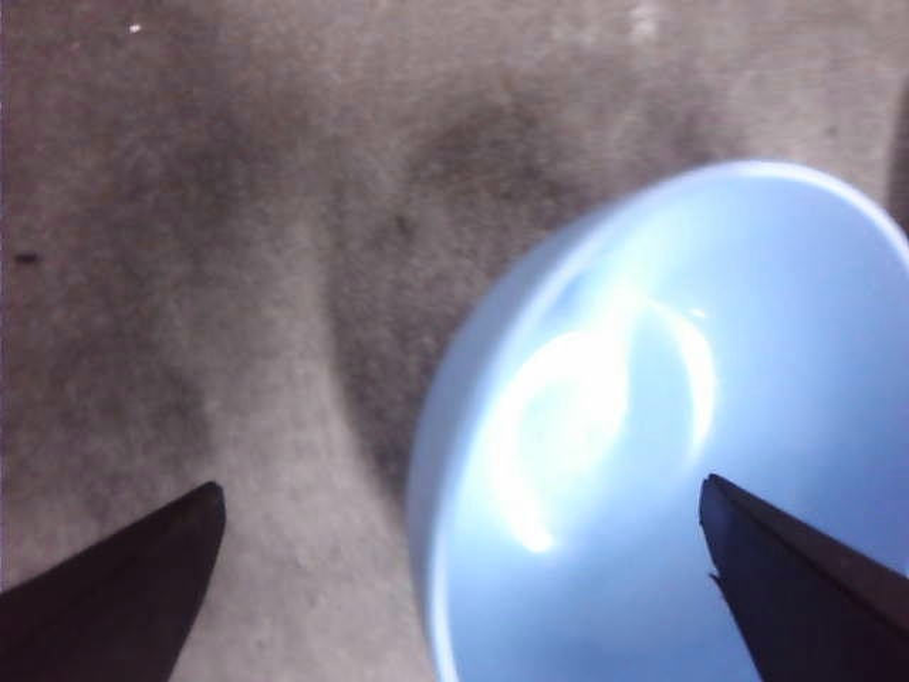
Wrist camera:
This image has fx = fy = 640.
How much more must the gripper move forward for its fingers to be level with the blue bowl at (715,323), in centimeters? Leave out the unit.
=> 6.0
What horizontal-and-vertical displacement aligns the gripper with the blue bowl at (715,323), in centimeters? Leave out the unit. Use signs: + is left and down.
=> [-6.6, -1.5]
